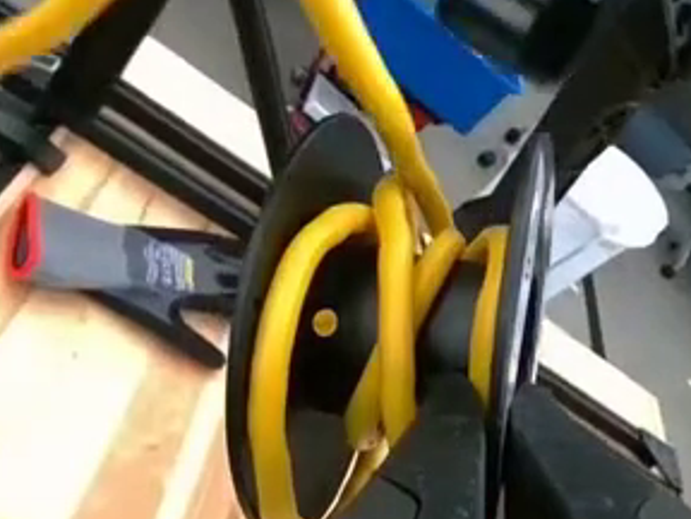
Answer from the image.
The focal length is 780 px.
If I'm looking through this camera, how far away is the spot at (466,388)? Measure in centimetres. about 10.1 cm
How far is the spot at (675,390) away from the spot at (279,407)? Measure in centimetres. about 310.3 cm
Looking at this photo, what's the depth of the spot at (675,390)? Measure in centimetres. about 288.9 cm
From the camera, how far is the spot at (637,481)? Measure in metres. about 0.072 m
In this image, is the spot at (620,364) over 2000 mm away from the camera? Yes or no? yes
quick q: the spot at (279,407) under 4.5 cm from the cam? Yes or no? no
